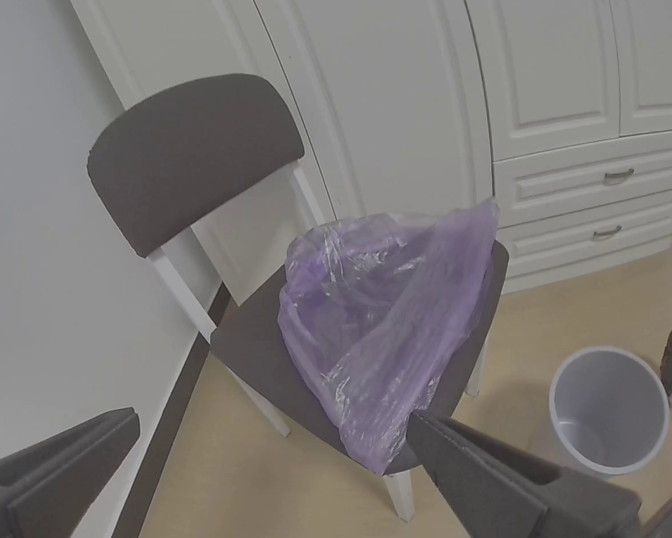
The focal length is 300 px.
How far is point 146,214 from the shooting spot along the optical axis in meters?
0.353

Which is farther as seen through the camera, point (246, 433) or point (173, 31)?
point (246, 433)

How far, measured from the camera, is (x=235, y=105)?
0.446m

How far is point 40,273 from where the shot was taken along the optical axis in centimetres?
46.8

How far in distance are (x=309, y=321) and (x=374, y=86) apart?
50.2 centimetres

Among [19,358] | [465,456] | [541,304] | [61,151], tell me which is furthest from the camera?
[541,304]

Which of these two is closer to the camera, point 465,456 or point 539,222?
point 465,456

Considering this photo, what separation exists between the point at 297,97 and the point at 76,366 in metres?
0.812

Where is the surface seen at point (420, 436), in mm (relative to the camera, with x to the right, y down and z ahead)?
(31, 56, 94)

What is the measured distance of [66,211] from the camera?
1.830 ft

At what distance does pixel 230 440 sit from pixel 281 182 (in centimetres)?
71.8

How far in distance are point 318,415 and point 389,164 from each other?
1.826 ft

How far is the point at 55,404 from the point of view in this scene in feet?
1.433

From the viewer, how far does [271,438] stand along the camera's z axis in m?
0.719

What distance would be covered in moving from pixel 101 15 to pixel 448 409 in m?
0.964

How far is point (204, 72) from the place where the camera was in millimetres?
524

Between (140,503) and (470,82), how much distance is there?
4.231 ft

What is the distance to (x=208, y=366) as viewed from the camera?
98.4cm

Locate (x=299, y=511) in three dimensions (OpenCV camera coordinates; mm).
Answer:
(-55, 547, 556)

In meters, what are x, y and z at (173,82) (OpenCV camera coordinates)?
(-0.345, -0.424, 0.529)

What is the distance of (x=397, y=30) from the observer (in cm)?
49.5

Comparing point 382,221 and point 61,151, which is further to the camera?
point 61,151

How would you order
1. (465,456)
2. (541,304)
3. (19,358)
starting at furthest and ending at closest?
(541,304), (19,358), (465,456)
